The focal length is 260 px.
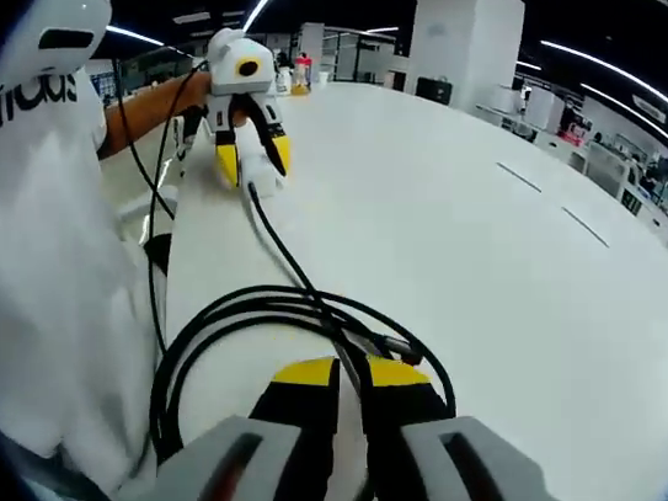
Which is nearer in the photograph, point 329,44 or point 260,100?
point 260,100

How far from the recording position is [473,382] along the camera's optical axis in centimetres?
12.7

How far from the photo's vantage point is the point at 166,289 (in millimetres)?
168

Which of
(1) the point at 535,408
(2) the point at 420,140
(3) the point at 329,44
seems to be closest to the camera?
(1) the point at 535,408

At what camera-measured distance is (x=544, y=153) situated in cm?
70.7

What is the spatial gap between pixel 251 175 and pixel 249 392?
21.1 cm

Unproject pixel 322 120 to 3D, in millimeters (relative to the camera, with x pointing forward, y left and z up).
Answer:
(580, 30, 319)

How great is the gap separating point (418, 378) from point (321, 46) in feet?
25.706

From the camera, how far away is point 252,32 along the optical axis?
4961 mm

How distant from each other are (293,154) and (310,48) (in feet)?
24.504

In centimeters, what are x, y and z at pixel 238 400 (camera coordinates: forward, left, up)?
(11.6, 5.3, -8.1)

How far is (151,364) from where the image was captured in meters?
0.186

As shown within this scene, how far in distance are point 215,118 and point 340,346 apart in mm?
276

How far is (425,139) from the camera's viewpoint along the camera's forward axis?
514 millimetres

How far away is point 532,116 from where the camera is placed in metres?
1.688

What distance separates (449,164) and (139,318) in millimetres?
495

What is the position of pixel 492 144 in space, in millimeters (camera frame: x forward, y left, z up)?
(596, -449, 303)

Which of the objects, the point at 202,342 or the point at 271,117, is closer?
the point at 202,342

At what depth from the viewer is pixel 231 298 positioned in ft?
0.544

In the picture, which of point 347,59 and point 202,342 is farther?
point 347,59

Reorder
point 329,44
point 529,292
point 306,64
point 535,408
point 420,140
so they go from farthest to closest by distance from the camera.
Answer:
1. point 329,44
2. point 306,64
3. point 420,140
4. point 529,292
5. point 535,408

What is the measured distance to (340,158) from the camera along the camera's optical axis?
0.376 meters

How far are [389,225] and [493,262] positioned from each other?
0.108 m
